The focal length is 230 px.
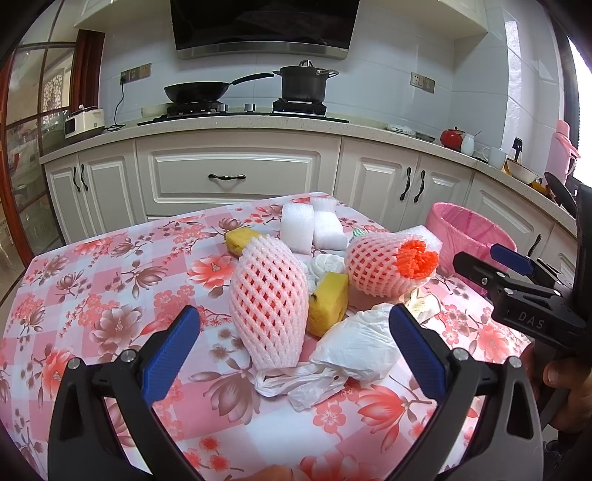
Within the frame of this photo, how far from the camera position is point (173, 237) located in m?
0.38

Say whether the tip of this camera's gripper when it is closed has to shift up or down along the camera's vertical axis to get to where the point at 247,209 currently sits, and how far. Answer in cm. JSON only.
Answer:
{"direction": "up", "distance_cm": 11.0}

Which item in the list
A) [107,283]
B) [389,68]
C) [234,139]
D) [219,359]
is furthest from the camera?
[389,68]

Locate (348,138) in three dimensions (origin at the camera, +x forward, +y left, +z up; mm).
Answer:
(663, -172, 335)

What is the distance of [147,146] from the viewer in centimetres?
63.8

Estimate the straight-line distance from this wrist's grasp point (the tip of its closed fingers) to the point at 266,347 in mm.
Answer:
53

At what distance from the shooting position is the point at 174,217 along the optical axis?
0.44 meters

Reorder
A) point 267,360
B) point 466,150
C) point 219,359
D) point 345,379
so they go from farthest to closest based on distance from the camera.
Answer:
point 466,150, point 219,359, point 345,379, point 267,360

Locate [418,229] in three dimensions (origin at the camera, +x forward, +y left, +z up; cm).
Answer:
(29.9, -18.1, 2.0)

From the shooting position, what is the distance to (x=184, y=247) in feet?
1.16

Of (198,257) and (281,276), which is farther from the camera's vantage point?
(198,257)

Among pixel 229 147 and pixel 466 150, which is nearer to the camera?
pixel 229 147

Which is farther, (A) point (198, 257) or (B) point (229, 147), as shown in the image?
(B) point (229, 147)

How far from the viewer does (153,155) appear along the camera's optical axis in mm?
662

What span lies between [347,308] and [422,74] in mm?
1449

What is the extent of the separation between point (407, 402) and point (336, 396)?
0.08 meters

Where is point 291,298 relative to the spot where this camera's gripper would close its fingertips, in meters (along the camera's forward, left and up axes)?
(0.045, 0.002, -0.008)

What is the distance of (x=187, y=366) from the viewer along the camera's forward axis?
0.18 metres

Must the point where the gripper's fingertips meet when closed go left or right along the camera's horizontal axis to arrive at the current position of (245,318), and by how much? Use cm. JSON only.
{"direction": "left", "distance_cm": 3.7}

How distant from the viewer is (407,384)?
0.18 metres

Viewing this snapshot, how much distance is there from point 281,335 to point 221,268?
18.6 cm

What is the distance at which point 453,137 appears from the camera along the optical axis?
0.90 metres

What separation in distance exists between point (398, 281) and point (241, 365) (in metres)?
0.17

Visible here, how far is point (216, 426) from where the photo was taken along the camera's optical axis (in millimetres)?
140

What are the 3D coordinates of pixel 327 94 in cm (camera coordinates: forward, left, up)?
(104.9, -18.0, 81.3)

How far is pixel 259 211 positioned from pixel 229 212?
0.209 feet

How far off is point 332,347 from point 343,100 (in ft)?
4.18
